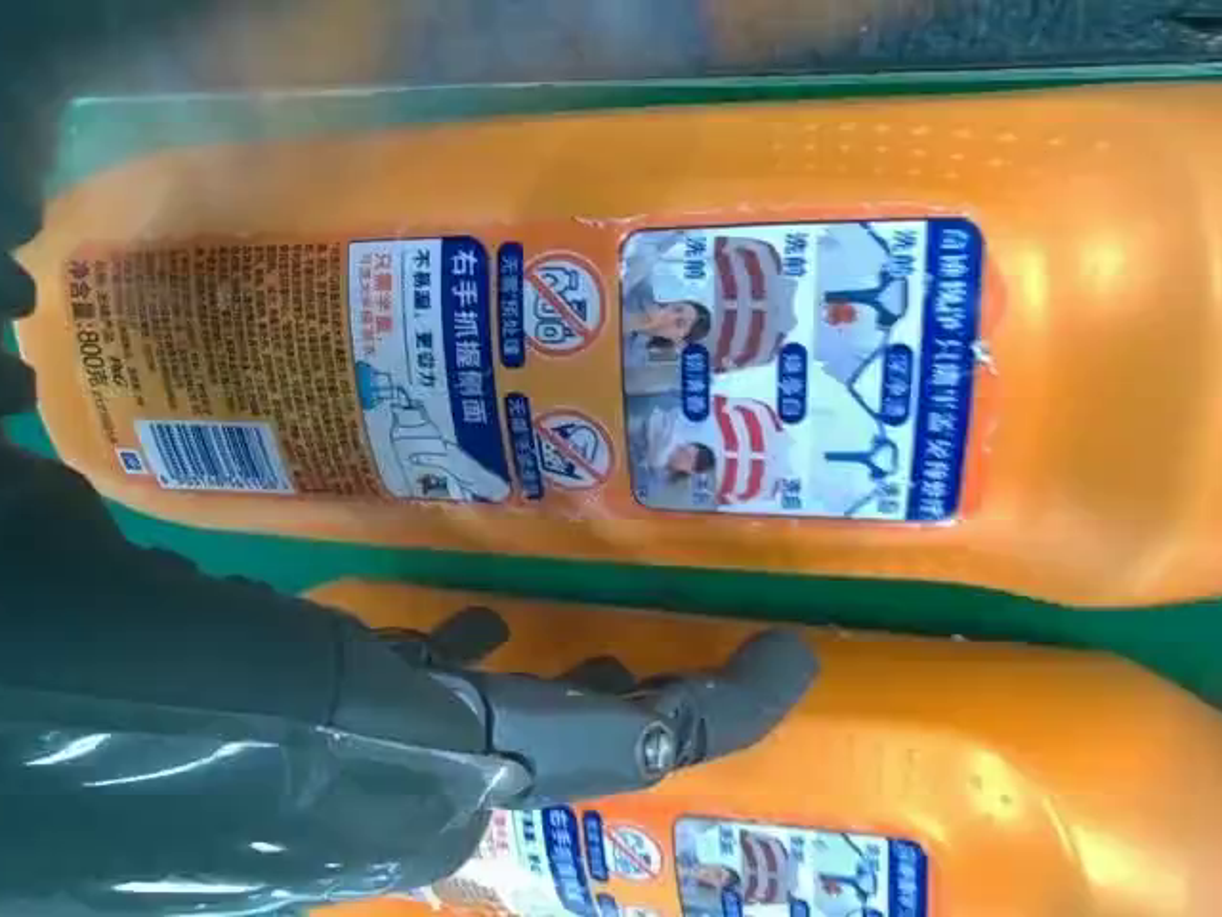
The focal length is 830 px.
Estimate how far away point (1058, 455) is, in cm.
11.9
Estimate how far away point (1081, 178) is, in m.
0.110
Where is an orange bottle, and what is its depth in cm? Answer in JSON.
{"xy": [978, 339], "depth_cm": 11.7}
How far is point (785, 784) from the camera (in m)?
0.173
